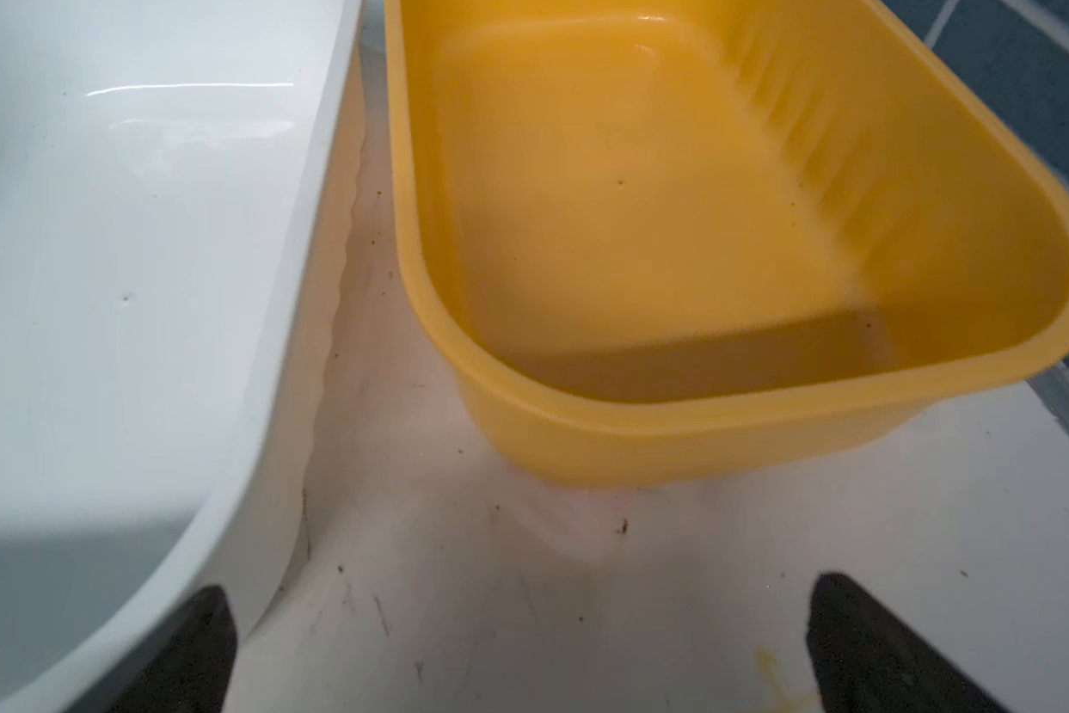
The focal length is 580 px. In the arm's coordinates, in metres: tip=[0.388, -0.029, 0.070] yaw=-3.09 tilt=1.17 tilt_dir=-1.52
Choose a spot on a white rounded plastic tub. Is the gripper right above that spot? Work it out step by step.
White rounded plastic tub: pixel (15, 200)
Going straight down, the gripper lands at: (507, 669)
Gap right in the image: about -0.192 m
Gap up in the image: about 0.145 m
Image right, in the arm's axes = (cos(yaw), sin(yaw)) = (cos(-3.09), sin(-3.09)) = (-0.999, -0.052)
Image up, in the arm's axes = (-sin(yaw), cos(yaw)) = (0.052, -0.999)
Move = gap right * image right + gap up * image up = -0.192 * (-0.999, -0.052) + 0.145 * (0.052, -0.999) = (0.199, -0.135) m
Goal = tip + move = (0.388, -0.029) + (0.199, -0.135) = (0.587, -0.164) m
Distance to move = sqrt(0.199^2 + (-0.135)^2) = 0.240 m
Lined up (within 0.02 m)? 0.240 >= 0.02, so no
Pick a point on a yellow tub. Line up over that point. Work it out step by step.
Yellow tub: pixel (733, 240)
Going straight down, the gripper lands at: (507, 669)
Gap right in the image: about 0.087 m
Gap up in the image: about 0.131 m
Image right, in the arm's axes = (cos(yaw), sin(yaw)) = (cos(-3.09), sin(-3.09)) = (-0.999, -0.052)
Image up, in the arm's axes = (-sin(yaw), cos(yaw)) = (0.052, -0.999)
Move = gap right * image right + gap up * image up = 0.087 * (-0.999, -0.052) + 0.131 * (0.052, -0.999) = (-0.080, -0.135) m
Goal = tip + move = (0.388, -0.029) + (-0.080, -0.135) = (0.308, -0.164) m
Distance to move = sqrt((-0.080)^2 + (-0.135)^2) = 0.157 m
Lined up already (within 0.02 m)? 0.157 >= 0.02, so no
